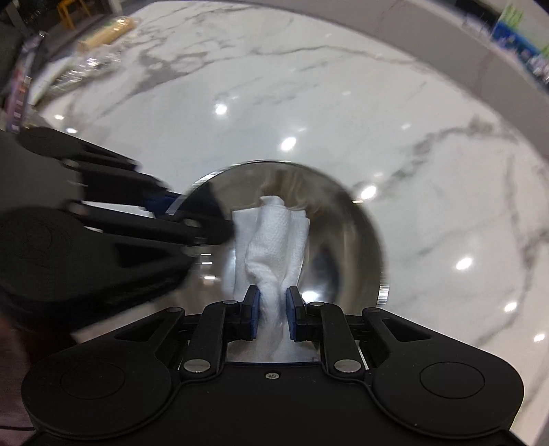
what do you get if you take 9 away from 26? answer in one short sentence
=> 26 minus 9 is 17.
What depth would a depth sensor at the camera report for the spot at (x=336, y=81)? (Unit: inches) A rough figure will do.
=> 10in.
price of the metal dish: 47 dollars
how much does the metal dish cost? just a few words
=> 47 dollars
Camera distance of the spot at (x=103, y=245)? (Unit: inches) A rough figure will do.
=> 3in.
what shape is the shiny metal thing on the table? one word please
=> round
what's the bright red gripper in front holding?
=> the gripper is black, not red
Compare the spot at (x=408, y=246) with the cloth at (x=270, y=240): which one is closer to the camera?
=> The cloth at (x=270, y=240).
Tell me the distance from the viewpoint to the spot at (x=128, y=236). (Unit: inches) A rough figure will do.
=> 4in.
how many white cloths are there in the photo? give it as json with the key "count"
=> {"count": 1}
